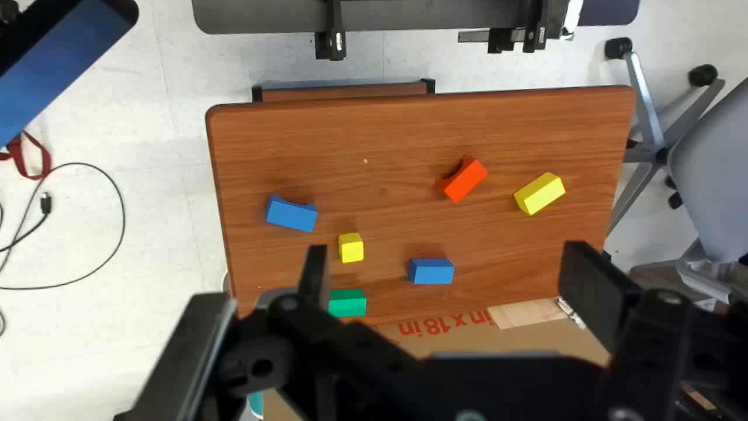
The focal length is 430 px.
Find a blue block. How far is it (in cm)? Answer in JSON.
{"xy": [430, 272], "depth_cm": 64.1}
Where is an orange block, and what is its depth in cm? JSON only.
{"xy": [463, 178], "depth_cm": 59.8}
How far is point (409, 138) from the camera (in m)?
0.57
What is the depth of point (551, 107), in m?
0.61
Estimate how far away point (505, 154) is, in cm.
62.1
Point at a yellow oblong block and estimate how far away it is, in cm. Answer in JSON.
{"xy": [540, 193], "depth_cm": 63.9}
